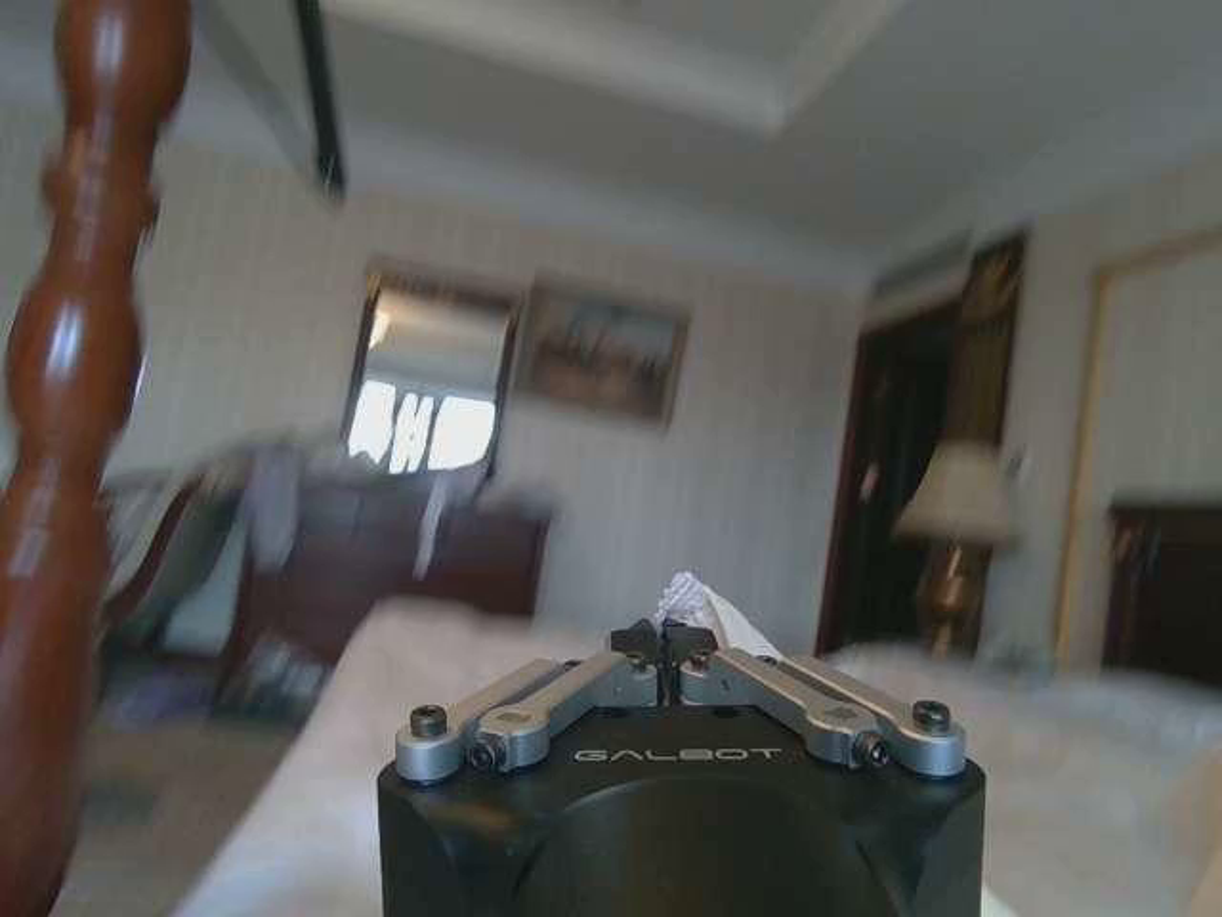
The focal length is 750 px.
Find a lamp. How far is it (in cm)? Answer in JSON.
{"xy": [957, 511], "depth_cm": 259.5}
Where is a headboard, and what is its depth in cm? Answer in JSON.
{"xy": [121, 48], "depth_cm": 52.0}
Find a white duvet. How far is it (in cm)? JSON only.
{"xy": [1104, 820], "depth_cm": 94.6}
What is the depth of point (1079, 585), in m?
2.423
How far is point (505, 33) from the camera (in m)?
2.656
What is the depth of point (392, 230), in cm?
353.2
